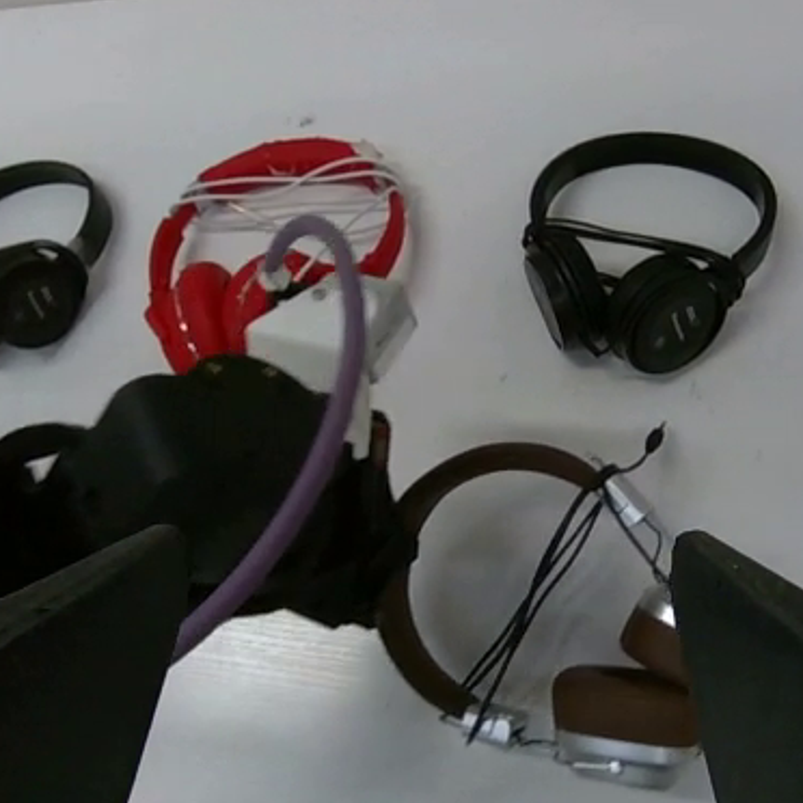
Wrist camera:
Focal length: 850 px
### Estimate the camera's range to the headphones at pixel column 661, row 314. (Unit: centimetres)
47.0

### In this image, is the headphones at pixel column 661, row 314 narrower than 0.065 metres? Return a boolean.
false

